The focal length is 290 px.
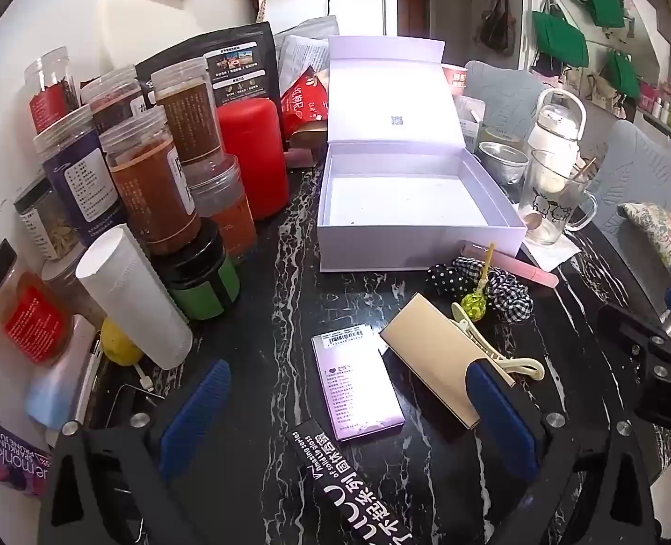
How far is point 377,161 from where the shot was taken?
1.393ft

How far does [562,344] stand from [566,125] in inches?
13.97

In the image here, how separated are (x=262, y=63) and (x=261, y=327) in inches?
15.02

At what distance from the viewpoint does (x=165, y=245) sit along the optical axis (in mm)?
210

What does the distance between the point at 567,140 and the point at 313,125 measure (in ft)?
1.40

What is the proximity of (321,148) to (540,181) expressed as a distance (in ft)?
1.12

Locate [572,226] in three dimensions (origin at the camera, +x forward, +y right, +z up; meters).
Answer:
(0.289, 0.322, 0.064)

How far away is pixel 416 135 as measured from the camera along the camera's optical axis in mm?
400

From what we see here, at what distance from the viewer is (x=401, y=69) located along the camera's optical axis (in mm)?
429

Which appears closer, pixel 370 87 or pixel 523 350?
pixel 523 350

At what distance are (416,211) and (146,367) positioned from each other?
0.36 m

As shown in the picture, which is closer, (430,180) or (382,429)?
(382,429)

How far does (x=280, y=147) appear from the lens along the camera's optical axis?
13.57 inches

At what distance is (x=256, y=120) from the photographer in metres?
0.29

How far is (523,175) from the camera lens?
1.383 feet

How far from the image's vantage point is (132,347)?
0.20m

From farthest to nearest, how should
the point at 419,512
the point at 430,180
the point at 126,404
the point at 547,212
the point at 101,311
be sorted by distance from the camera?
the point at 430,180, the point at 547,212, the point at 101,311, the point at 126,404, the point at 419,512

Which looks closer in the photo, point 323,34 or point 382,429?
point 382,429

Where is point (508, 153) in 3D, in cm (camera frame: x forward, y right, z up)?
(42.6, 31.6, 22.1)

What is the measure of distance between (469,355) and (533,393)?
9.4cm

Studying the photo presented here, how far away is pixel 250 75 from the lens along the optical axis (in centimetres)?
34.3

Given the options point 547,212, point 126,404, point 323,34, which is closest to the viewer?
point 126,404

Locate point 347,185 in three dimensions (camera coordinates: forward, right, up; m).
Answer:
(0.416, 0.017, 0.130)
